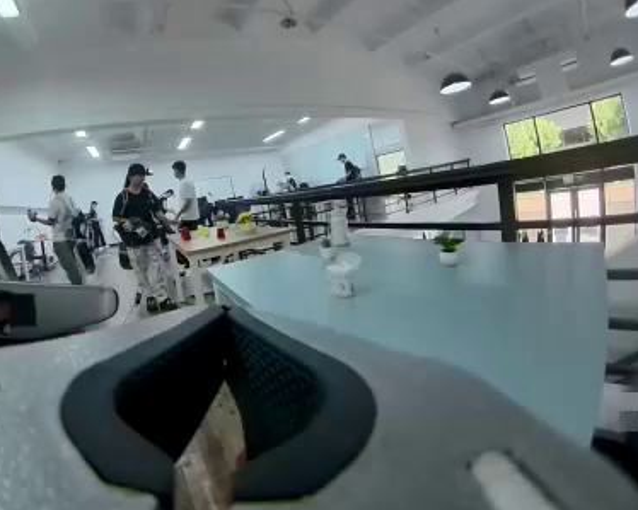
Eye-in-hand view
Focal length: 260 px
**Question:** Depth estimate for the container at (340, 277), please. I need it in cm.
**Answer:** 78 cm.

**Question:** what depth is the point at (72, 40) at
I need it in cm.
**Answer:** 152 cm.

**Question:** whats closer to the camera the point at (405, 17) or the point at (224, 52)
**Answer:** The point at (224, 52).

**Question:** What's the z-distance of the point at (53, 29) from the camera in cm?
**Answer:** 123 cm.

